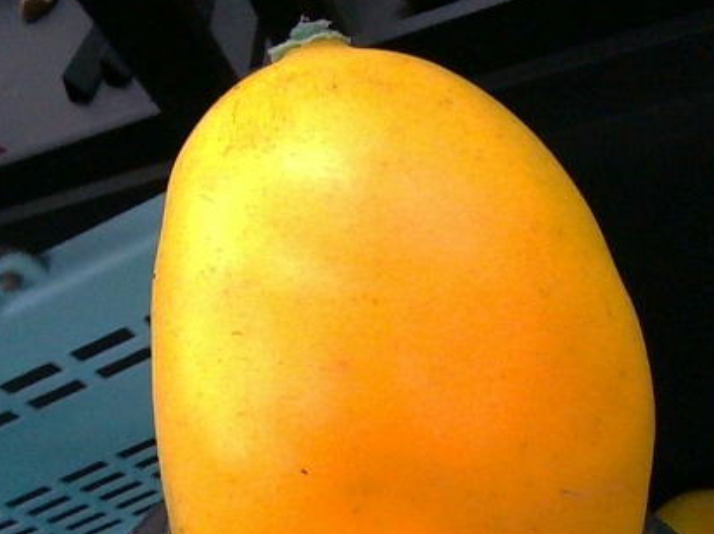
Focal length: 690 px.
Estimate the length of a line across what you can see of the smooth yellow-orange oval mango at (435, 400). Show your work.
Actual span ≈ 5.7 cm
Opposite edges: (154, 400), (652, 400)
Span in the image = 652 - 154 = 498 px
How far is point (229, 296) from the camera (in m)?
0.07
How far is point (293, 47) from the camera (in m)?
0.09
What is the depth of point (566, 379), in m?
0.07
